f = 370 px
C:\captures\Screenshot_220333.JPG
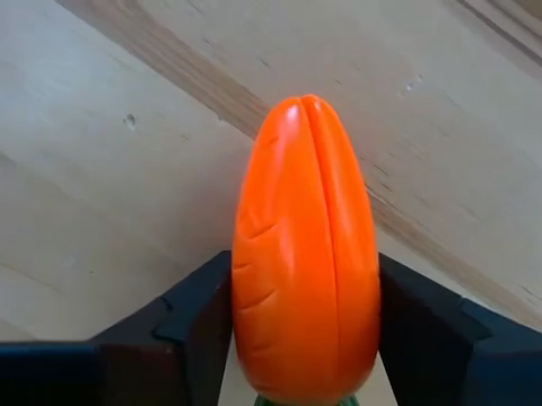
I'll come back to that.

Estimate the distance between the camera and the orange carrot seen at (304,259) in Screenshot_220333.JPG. approx. 79 millimeters
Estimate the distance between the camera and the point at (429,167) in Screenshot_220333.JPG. approx. 106 millimeters
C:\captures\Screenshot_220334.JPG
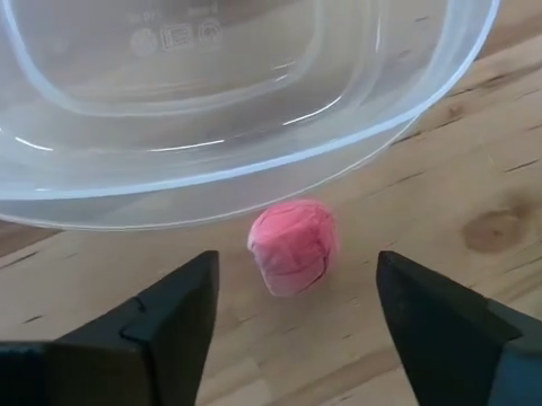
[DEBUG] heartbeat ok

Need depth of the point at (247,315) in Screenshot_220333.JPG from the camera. approx. 83 millimeters
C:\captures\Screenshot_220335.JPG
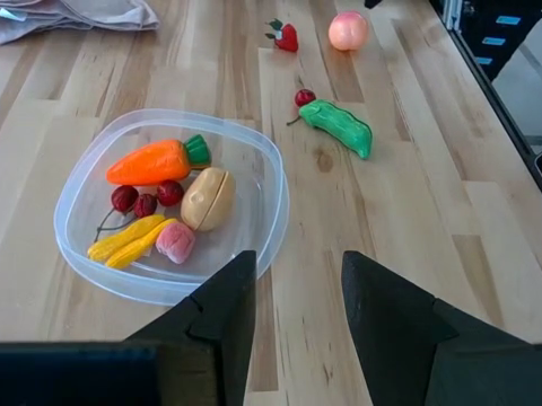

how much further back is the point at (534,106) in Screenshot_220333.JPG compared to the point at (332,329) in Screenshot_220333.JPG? approx. 26 millimeters
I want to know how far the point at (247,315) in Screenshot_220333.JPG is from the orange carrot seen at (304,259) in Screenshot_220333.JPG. approx. 19 millimeters
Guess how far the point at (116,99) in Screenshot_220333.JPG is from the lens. approx. 99 millimeters
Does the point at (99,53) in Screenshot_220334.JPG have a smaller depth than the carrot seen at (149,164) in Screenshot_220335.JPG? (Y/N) Y
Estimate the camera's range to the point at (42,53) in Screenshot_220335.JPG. approx. 445 millimeters
